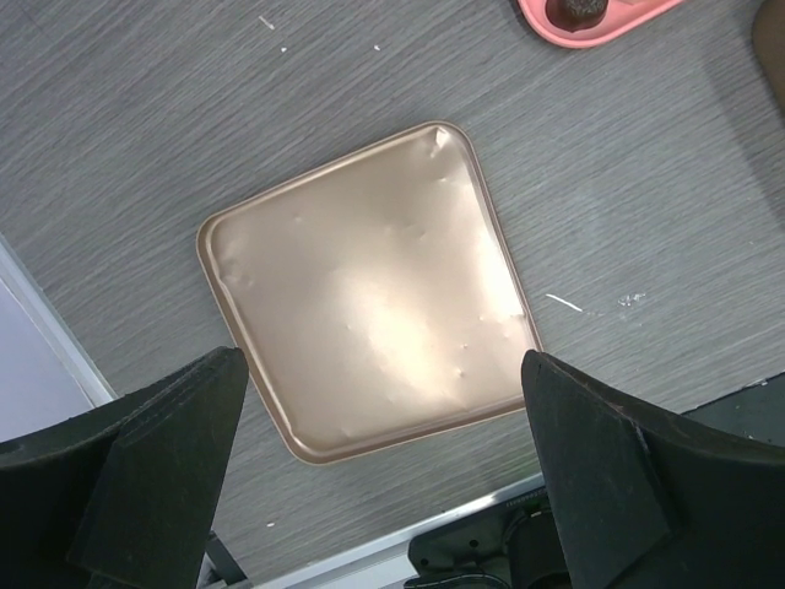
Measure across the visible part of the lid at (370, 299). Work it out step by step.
Real size ≈ 18.9 cm
Endpoints: (322, 165), (420, 435)
Size in the image = √((420 − 322)² + (435 − 165)²) = 287 px
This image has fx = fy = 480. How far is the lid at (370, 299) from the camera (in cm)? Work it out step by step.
Depth = focal length × real size ÷ size in the image = 480 × 18.9 ÷ 287 = 31.6 cm
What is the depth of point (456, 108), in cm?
27.7
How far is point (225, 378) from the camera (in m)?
0.130
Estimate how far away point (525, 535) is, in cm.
30.4
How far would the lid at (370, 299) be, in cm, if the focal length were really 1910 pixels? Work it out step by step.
Depth = focal length × real size ÷ size in the image = 1910 × 18.9 ÷ 287 = 125.8 cm
